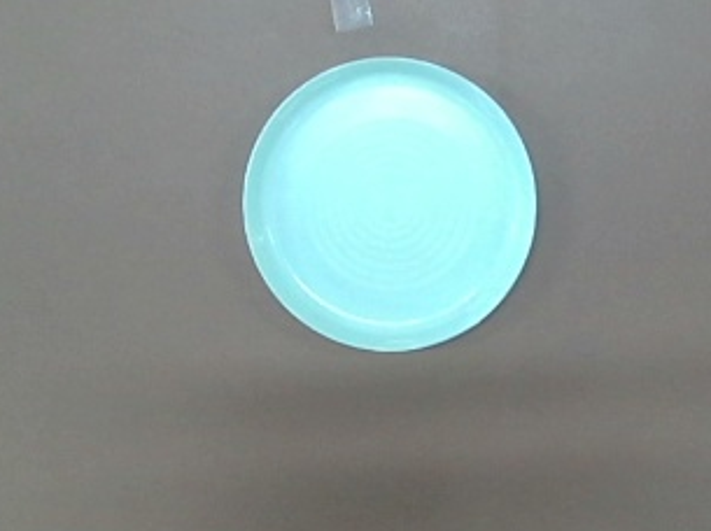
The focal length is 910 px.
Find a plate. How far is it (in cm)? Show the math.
Position in the image: (390, 206)
Edge pixels: (389, 57), (389, 350)
Size in pixels = 350 − 57 = 293 px
Actual size ≈ 18.7 cm
Depth = focal length × actual size / size in pixels = 910 × 18.7 / 293 = 58.1 cm
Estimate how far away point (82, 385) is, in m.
0.605
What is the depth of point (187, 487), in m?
0.610
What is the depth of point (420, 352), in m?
0.593
